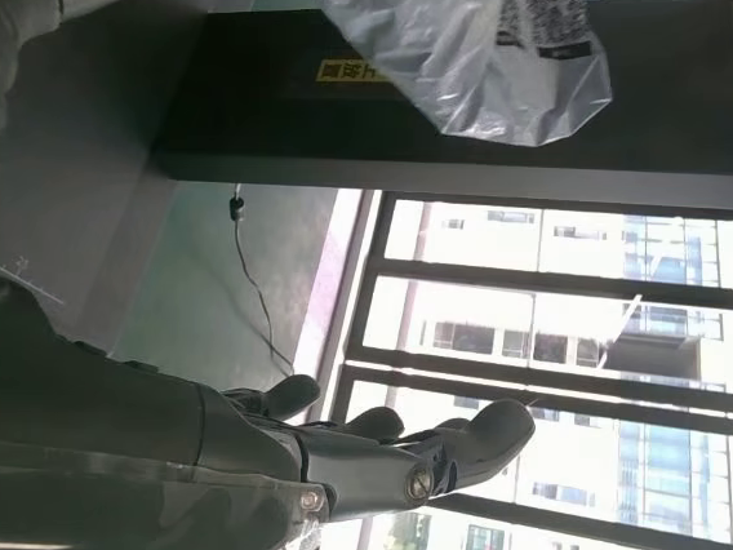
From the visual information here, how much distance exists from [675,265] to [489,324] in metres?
0.899

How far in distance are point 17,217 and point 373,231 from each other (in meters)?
2.721

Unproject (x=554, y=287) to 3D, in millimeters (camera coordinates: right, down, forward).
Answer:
(908, 60, 2656)

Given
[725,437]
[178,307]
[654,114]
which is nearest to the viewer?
[654,114]

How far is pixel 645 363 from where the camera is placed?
243.5cm

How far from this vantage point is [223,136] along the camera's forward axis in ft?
1.293

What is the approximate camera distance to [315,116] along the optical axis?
1.254 feet

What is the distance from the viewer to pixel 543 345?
258.6 cm

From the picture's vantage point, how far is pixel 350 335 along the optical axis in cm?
283.0

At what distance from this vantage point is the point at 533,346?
2597 mm

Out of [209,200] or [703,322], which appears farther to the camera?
[703,322]

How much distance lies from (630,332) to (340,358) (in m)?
1.378

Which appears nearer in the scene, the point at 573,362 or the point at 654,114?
the point at 654,114

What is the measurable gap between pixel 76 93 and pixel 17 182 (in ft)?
0.218

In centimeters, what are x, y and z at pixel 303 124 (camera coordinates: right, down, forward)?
(-4.2, -10.3, 38.2)

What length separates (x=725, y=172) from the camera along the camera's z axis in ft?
1.009

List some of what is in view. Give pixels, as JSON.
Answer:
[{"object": "black column", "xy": [616, 110]}, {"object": "package", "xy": [483, 40]}]

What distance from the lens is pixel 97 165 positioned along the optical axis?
1.168ft
